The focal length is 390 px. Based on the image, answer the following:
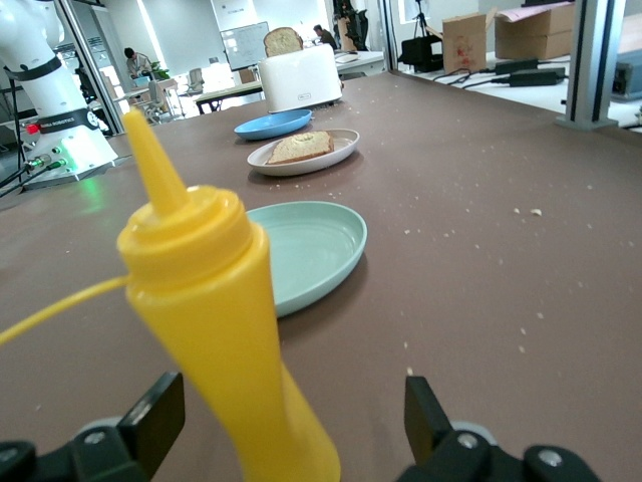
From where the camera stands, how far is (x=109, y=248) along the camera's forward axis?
507mm

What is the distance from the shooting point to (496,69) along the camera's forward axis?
1102mm

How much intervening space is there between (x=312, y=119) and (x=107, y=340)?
82.2cm

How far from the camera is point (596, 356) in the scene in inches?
8.51

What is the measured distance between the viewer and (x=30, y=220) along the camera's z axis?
2.299 feet

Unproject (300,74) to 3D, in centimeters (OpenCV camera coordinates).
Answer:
(-6.7, -48.9, 112.6)

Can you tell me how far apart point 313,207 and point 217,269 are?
1.104 ft

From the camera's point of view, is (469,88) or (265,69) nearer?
(469,88)

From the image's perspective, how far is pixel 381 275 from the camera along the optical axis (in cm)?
32.8

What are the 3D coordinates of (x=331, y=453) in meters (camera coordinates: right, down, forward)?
(0.004, 0.094, 0.173)

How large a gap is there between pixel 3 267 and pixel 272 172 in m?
0.392

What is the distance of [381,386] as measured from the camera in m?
0.228

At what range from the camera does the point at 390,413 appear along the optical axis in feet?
0.693

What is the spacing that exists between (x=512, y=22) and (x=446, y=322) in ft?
4.614

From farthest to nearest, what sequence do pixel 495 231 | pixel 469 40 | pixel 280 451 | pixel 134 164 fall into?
pixel 469 40 → pixel 134 164 → pixel 495 231 → pixel 280 451

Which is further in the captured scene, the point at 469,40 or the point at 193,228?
the point at 469,40

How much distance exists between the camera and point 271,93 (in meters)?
1.140
